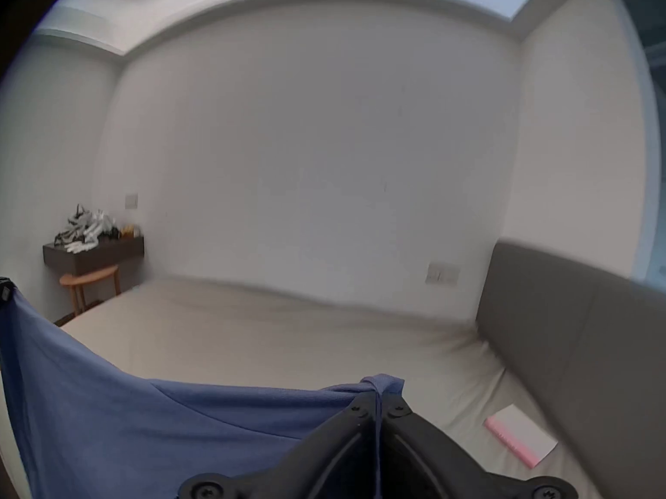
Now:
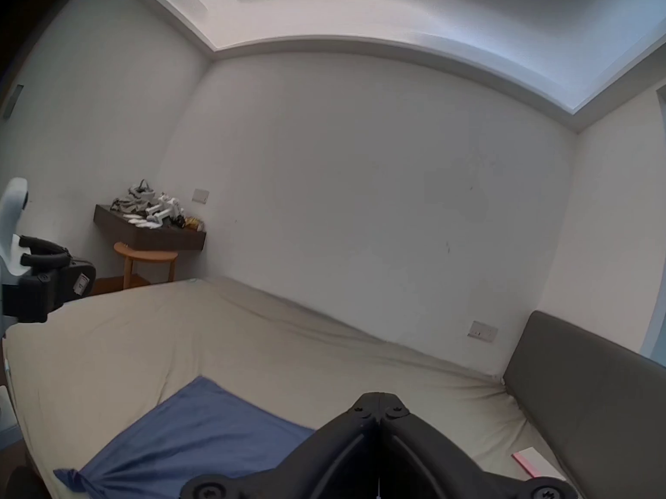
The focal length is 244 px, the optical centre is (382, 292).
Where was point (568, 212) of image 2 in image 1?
[521, 129]
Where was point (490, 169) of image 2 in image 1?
[420, 94]
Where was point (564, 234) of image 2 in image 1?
[520, 153]
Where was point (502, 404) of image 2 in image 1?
[475, 355]
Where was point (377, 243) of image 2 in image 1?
[305, 199]
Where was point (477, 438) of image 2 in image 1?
[439, 403]
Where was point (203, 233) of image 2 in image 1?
[140, 237]
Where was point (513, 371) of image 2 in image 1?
[485, 314]
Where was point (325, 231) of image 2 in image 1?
[250, 201]
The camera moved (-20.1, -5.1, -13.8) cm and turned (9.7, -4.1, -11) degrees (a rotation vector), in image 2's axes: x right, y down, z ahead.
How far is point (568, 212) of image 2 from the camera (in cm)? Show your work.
In image 1: (521, 129)
Lens distortion: too large to triangulate
Estimated depth ≈ 123.3 cm
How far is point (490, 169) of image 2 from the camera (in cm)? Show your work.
In image 1: (420, 94)
Lens distortion: too large to triangulate
Estimated depth ≈ 127.7 cm
